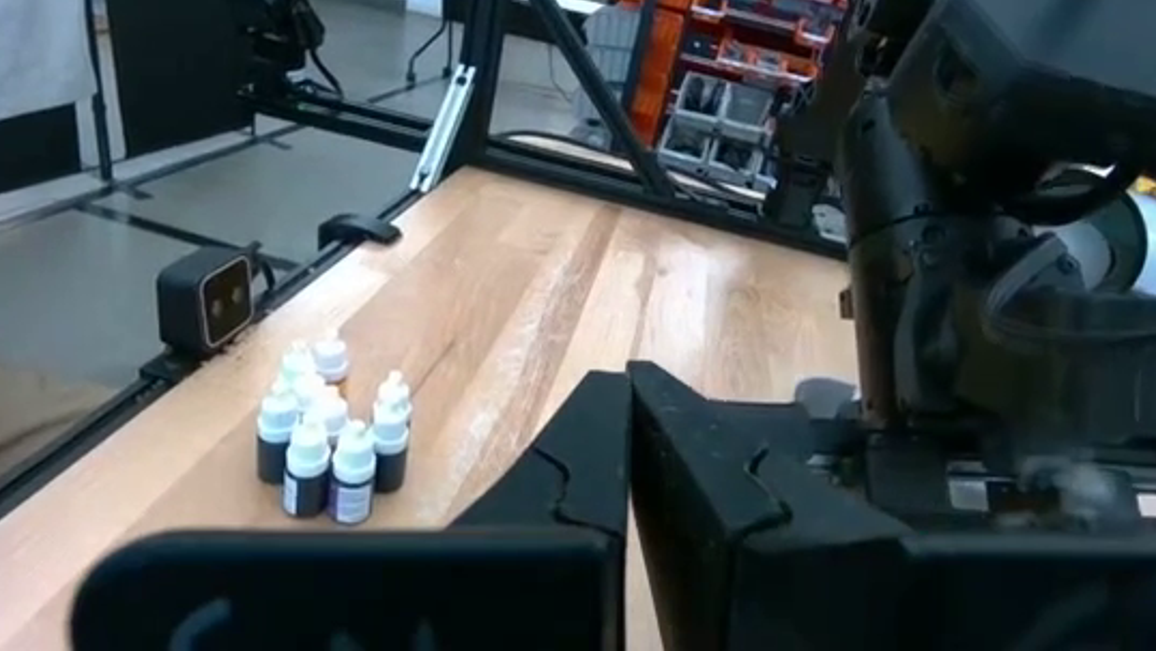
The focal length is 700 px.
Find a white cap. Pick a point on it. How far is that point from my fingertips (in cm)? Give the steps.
Where the fingertips would meet: pixel (625, 388), depth ≈ 10.9 cm
White cap: pixel (308, 450), depth ≈ 29.1 cm
Forward = object depth − fingertip depth = 29.1 − 10.9 = 18.2 cm
Right of the fingertips ≈ -11.5 cm
Down from the fingertips ≈ 5.7 cm
Total distance = √(forward² + right² + down²) = √(18.2² + (-11.5)² + 5.7²) = 22.3 cm
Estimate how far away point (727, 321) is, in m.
0.556
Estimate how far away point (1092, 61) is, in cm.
15.1
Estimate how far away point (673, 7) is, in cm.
245.5
